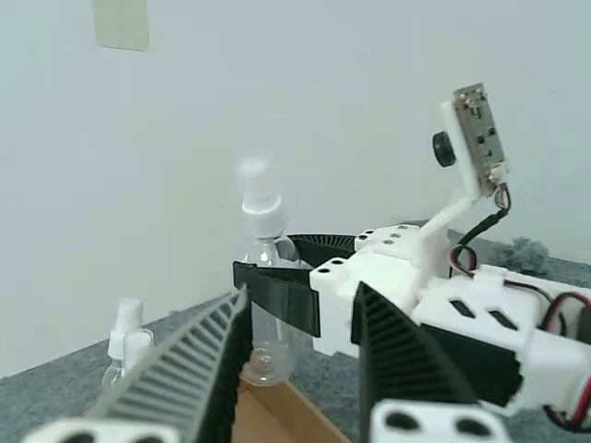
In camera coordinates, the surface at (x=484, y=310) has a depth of 6 inches.
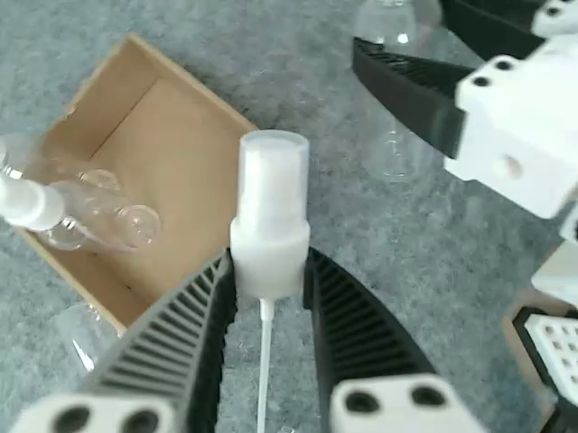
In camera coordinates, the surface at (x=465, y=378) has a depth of 11 inches.
